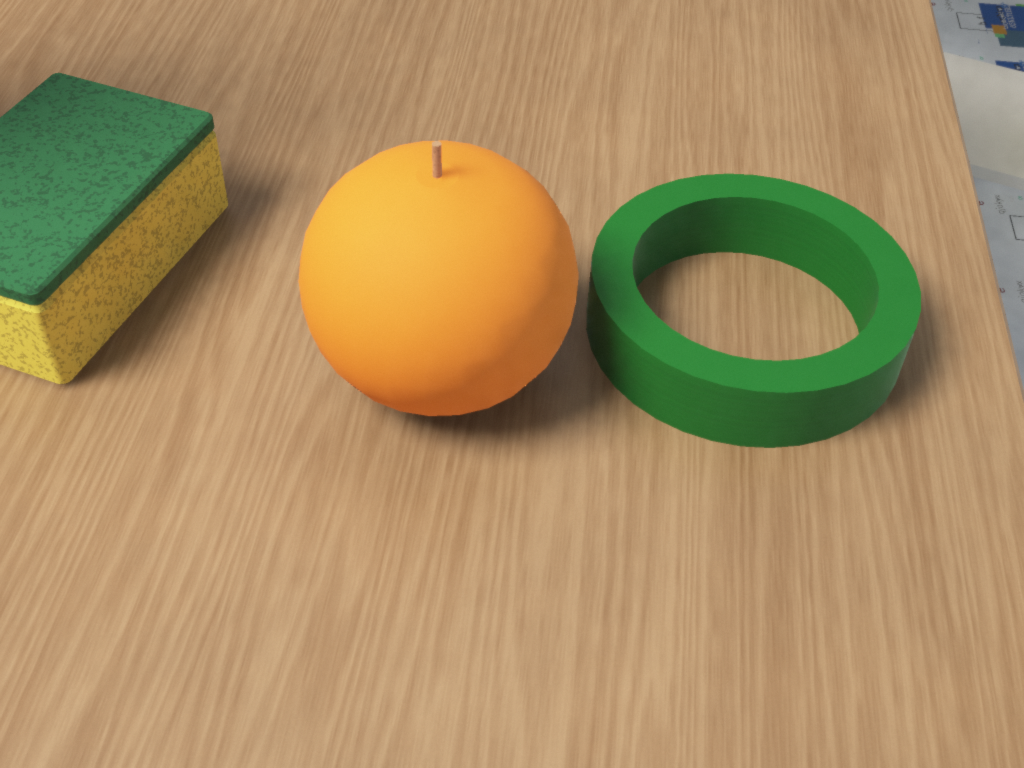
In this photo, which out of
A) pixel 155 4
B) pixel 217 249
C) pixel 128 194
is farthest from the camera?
pixel 155 4

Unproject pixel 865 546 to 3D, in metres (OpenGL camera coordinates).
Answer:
(0.098, -0.045, -0.337)

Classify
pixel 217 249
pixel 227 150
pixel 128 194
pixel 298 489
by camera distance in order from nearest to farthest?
1. pixel 298 489
2. pixel 128 194
3. pixel 217 249
4. pixel 227 150

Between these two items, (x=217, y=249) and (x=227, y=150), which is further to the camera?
(x=227, y=150)

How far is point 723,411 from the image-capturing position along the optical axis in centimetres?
35.2

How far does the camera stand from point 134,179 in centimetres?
37.7

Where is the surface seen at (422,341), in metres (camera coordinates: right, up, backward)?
(-0.023, 0.011, -0.318)

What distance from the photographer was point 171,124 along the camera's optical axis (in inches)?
15.63

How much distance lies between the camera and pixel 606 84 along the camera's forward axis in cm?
49.1

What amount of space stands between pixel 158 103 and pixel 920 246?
0.27 metres

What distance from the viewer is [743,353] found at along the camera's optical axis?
1.271ft

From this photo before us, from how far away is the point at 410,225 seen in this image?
1.037 feet

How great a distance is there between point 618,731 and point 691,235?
0.18 meters

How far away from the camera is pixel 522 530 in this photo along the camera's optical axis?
1.107 ft

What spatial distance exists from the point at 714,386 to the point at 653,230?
7.3 cm

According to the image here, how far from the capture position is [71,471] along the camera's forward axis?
1.139 ft

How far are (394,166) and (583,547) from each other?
0.12 metres

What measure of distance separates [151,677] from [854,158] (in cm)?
31.3

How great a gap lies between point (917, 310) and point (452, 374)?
146mm

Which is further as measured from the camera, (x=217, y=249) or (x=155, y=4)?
(x=155, y=4)

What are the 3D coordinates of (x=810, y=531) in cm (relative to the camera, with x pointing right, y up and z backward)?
(8.3, -4.1, -34.0)

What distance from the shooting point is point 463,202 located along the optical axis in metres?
0.32

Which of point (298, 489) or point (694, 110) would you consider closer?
point (298, 489)
